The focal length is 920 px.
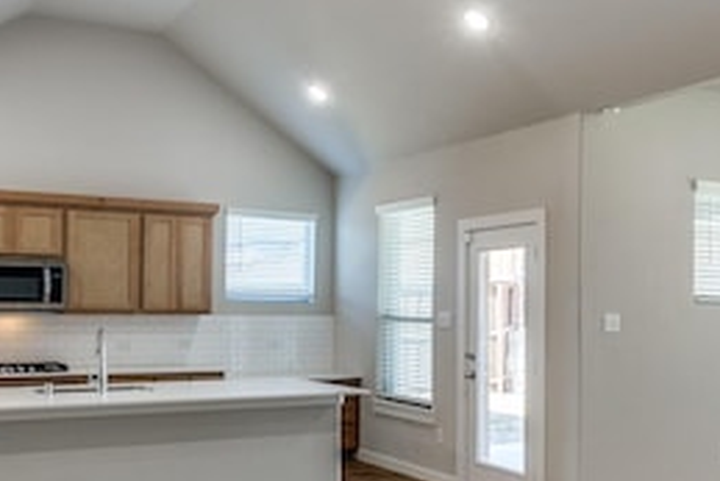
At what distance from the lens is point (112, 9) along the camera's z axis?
7.10 meters

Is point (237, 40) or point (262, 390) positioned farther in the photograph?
point (237, 40)

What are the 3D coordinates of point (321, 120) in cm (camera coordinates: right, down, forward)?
(-33, -98, 765)

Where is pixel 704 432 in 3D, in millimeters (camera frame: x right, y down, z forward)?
(2327, 1302, 6164)

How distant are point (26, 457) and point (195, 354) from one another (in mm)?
2950

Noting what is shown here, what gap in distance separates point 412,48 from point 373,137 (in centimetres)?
157

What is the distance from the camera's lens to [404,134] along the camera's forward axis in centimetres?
716

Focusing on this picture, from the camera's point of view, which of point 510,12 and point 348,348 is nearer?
point 510,12

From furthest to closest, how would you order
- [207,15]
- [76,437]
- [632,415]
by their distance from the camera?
1. [207,15]
2. [632,415]
3. [76,437]

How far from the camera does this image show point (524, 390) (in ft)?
20.0

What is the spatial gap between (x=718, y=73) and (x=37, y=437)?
413 cm

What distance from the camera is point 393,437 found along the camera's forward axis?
24.7 ft

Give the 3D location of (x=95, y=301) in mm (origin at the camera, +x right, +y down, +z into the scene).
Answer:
(-2050, 480, 7071)

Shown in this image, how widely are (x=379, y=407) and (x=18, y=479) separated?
11.6 ft

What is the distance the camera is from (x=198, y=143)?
7876 millimetres

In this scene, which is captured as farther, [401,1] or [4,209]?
[4,209]

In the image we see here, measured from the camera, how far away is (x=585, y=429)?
5.68 metres

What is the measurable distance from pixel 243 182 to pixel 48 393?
3442mm

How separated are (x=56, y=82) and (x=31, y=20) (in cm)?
50

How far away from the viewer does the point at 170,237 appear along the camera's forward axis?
737 centimetres

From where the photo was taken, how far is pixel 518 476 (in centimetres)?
612

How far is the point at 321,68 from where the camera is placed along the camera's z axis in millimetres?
6809

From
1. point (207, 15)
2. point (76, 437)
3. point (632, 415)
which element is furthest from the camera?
point (207, 15)
